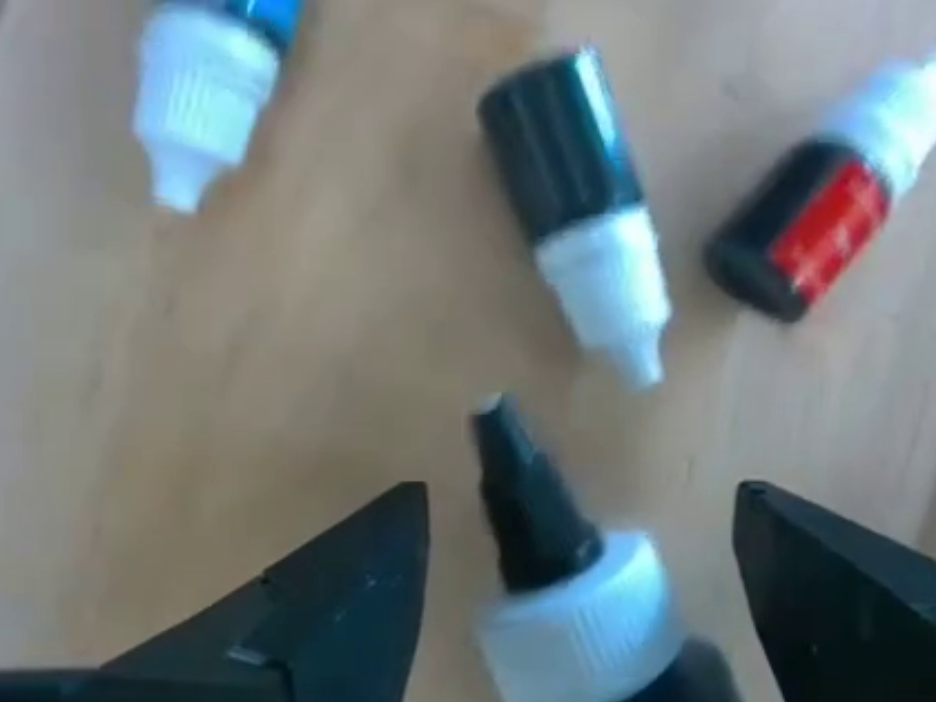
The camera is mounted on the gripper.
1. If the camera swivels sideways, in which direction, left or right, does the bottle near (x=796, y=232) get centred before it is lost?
Right
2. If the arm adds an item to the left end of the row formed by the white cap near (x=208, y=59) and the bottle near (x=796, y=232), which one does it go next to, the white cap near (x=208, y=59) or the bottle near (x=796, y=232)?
The white cap
